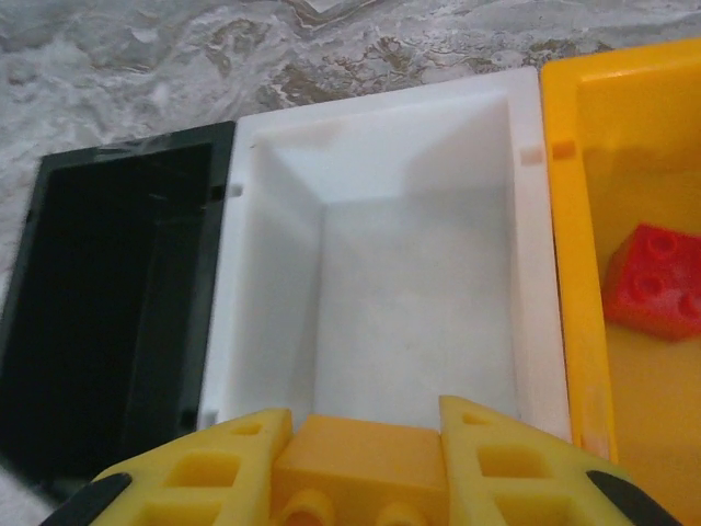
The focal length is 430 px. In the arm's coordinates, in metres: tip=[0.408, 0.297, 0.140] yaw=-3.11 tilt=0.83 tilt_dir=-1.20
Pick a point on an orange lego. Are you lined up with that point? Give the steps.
Orange lego: at (344, 471)
Spot straight below the gripper: (356, 425)
Error right in the image ≈ 0.007 m, ignoring height (the point only appears left of the landing spot because of the viewpoint)
Error up in the image ≈ -0.006 m
Image right, in the arm's axes = (cos(yaw), sin(yaw)) = (cos(-3.11), sin(-3.11)) = (-1.000, -0.032)
Image up, in the arm's axes = (-sin(yaw), cos(yaw)) = (0.032, -1.000)
Move = error right × image right + error up × image up = 0.007 × (-1.000, -0.032) + (-0.006) × (0.032, -1.000) = (-0.007, 0.006) m
Target = tip + move = (0.408, 0.297) + (-0.007, 0.006) = (0.401, 0.303) m
Length of the move = √((-0.007)² + 0.006²) = 0.009 m
Lined up (within 0.02 m)? 0.009 < 0.02, so yes
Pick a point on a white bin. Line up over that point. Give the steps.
White bin: at (388, 282)
Spot straight below the gripper: (356, 425)
Error right in the image ≈ -0.023 m, ignoring height (the point only appears right of the landing spot because of the viewpoint)
Error up in the image ≈ 0.066 m
Image right, in the arm's axes = (cos(yaw), sin(yaw)) = (cos(-3.11), sin(-3.11)) = (-1.000, -0.032)
Image up, in the arm's axes = (-sin(yaw), cos(yaw)) = (0.032, -1.000)
Move = error right × image right + error up × image up = -0.023 × (-1.000, -0.032) + 0.066 × (0.032, -1.000) = (0.025, -0.065) m
Target = tip + move = (0.408, 0.297) + (0.025, -0.065) = (0.433, 0.232) m
Length of the move = √(0.025² + (-0.065)²) = 0.070 m
Lined up to begin with (within 0.02 m)? 0.070 ≥ 0.02, so no
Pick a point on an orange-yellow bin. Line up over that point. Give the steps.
Orange-yellow bin: at (621, 109)
Spot straight below the gripper: (356, 425)
Error right in the image ≈ 0.081 m
Error up in the image ≈ 0.101 m
Image right, in the arm's axes = (cos(yaw), sin(yaw)) = (cos(-3.11), sin(-3.11)) = (-1.000, -0.032)
Image up, in the arm's axes = (-sin(yaw), cos(yaw)) = (0.032, -1.000)
Move = error right × image right + error up × image up = 0.081 × (-1.000, -0.032) + 0.101 × (0.032, -1.000) = (-0.078, -0.104) m
Target = tip + move = (0.408, 0.297) + (-0.078, -0.104) = (0.330, 0.193) m
Length of the move = √((-0.078)² + (-0.104)²) = 0.130 m
Lined up to begin with (within 0.02 m)? 0.130 ≥ 0.02, so no
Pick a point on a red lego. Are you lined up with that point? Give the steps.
Red lego: at (651, 295)
Spot straight below the gripper: (356, 425)
Error right in the image ≈ 0.083 m
Error up in the image ≈ 0.039 m
Image right, in the arm's axes = (cos(yaw), sin(yaw)) = (cos(-3.11), sin(-3.11)) = (-1.000, -0.032)
Image up, in the arm's axes = (-sin(yaw), cos(yaw)) = (0.032, -1.000)
Move = error right × image right + error up × image up = 0.083 × (-1.000, -0.032) + 0.039 × (0.032, -1.000) = (-0.082, -0.042) m
Target = tip + move = (0.408, 0.297) + (-0.082, -0.042) = (0.326, 0.255) m
Length of the move = √((-0.082)² + (-0.042)²) = 0.092 m
Lined up (within 0.02 m)? 0.092 ≥ 0.02, so no
